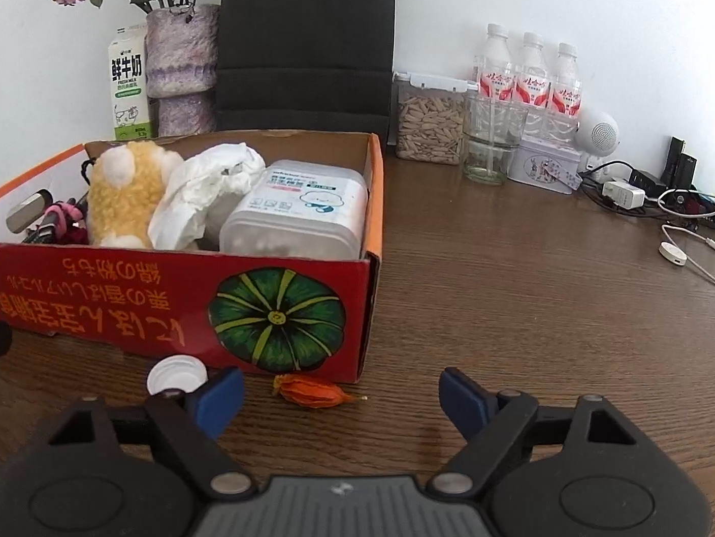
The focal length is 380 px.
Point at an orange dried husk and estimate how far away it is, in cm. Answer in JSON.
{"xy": [301, 389], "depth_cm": 16.3}
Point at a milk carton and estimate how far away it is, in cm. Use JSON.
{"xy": [127, 52], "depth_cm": 47.2}
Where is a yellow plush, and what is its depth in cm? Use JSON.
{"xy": [129, 176], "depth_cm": 16.7}
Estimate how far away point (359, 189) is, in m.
0.203
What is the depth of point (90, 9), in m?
0.495
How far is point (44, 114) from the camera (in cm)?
63.5
